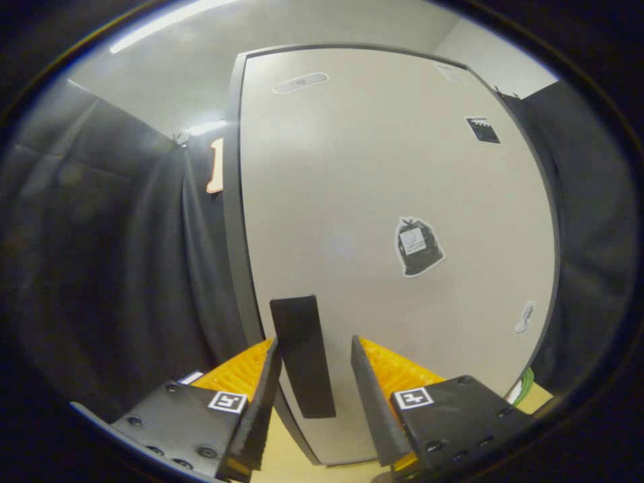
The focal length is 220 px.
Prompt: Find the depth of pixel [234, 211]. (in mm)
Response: 183 mm.

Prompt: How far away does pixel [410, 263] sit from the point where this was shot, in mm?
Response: 160 mm.

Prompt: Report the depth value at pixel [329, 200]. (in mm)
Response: 171 mm.

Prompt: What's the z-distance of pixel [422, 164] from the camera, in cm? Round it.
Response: 16 cm.

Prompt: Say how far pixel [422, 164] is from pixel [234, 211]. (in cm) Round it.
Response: 17 cm.

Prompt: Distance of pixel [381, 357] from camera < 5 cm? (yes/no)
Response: No.

